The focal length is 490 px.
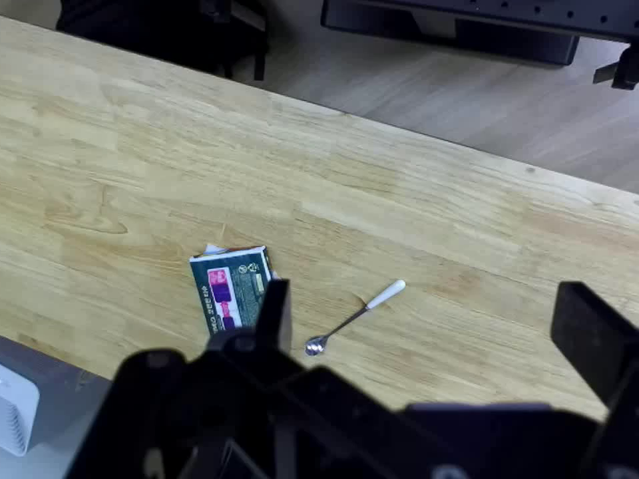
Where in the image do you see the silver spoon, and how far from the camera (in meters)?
[355, 317], 0.667 meters

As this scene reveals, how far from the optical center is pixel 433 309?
2.087ft

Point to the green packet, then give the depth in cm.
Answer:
(233, 289), 67.6 cm

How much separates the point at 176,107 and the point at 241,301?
0.278 metres

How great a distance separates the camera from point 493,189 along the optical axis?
1.899ft

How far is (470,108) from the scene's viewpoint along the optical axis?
126.9 centimetres

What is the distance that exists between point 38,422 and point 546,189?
1.225 meters

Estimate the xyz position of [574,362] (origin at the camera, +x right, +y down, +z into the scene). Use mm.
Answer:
(77, 37, 144)

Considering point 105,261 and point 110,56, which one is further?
point 105,261

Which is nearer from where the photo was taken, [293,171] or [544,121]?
[293,171]

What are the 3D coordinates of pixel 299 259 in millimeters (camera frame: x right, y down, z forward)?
(-27, 28, 670)

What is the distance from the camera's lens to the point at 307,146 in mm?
629

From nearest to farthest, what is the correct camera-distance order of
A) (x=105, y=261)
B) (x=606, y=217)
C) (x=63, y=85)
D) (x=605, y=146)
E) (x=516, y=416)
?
1. (x=516, y=416)
2. (x=606, y=217)
3. (x=63, y=85)
4. (x=105, y=261)
5. (x=605, y=146)

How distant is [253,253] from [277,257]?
3.7 cm

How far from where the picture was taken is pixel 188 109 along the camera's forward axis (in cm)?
66.2

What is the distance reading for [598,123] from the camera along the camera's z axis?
3.919ft

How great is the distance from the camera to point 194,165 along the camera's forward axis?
2.228 ft

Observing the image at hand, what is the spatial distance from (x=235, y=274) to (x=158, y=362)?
569mm

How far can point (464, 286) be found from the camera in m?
0.618
